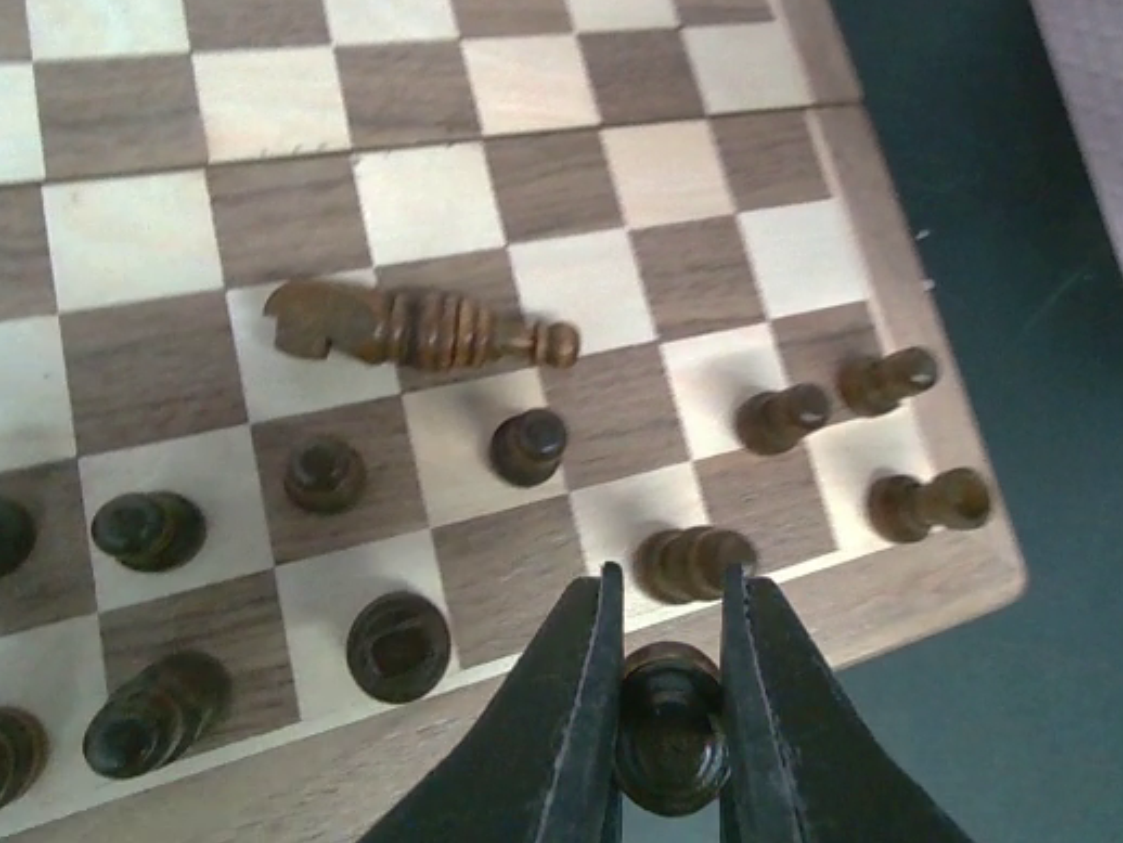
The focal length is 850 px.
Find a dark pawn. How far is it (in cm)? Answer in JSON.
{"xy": [174, 703], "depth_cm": 13.1}
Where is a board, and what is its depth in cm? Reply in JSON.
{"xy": [577, 109], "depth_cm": 21.8}
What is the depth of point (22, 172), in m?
0.174
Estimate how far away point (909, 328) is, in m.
0.231
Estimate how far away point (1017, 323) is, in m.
0.275
